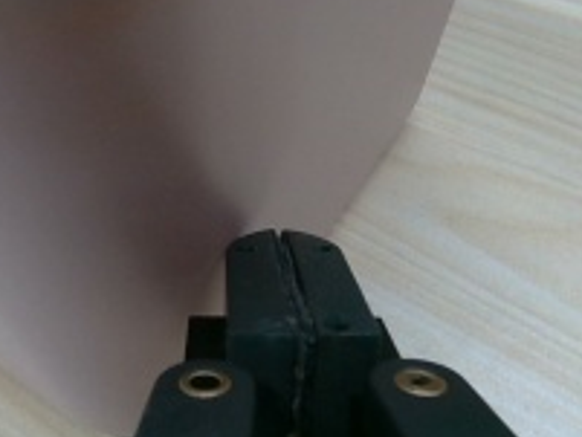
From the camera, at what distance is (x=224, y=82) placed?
0.259 feet

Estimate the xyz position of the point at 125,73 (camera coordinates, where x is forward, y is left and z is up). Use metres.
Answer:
(0.066, 0.018, 0.015)

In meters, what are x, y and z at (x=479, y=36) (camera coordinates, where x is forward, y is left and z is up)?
(0.241, -0.068, 0.067)

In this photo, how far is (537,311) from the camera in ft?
0.571

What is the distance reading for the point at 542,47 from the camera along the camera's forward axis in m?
0.240

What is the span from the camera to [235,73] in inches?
3.15

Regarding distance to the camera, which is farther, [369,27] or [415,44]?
[415,44]

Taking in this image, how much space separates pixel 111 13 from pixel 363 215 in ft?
0.442

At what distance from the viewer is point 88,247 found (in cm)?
8.0

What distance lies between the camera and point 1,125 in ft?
0.208

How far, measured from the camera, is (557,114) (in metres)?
0.220

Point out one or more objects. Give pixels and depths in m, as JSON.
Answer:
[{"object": "box", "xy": [44, 114], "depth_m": 0.064}]

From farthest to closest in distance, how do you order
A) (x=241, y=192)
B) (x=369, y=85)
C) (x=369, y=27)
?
(x=369, y=85), (x=369, y=27), (x=241, y=192)

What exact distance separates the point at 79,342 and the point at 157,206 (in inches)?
1.16

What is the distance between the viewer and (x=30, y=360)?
0.105 meters

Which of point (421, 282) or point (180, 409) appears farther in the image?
point (421, 282)

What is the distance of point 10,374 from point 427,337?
0.343 ft

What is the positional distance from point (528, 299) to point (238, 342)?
121 mm
